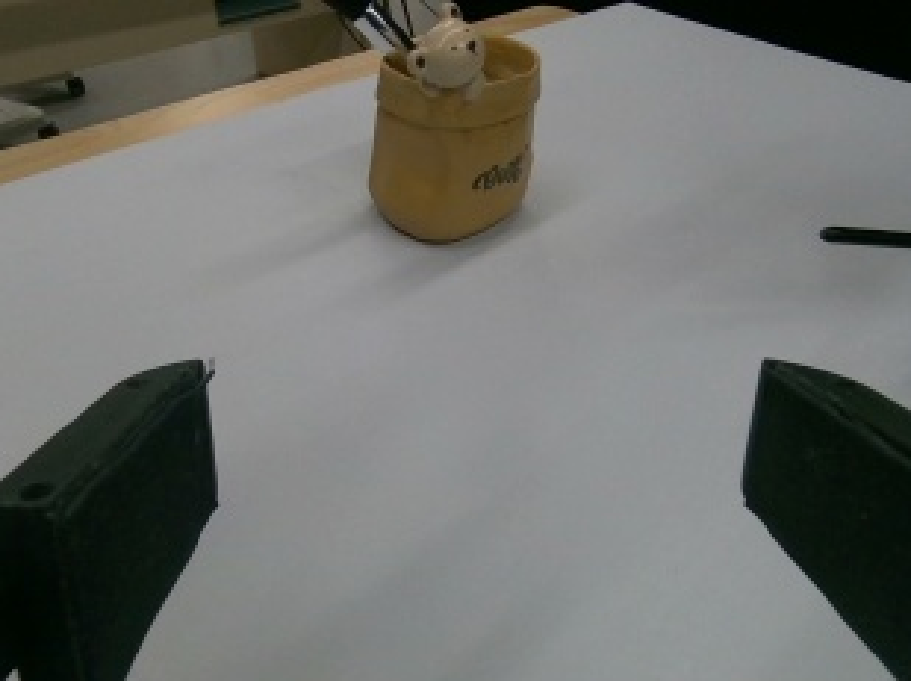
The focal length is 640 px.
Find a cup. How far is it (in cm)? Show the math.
Pixel: (455, 145)
Edges: (374, 115), (533, 131)
Span in the image = √((533 - 374)² + (131 - 115)²) = 160 px
Actual span ≈ 7.6 cm
Distance = focal length × actual span / span in the image = 640 × 7.6 / 160 = 30.4 cm
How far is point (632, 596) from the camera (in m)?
0.19
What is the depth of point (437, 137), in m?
0.29
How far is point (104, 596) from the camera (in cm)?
6.7
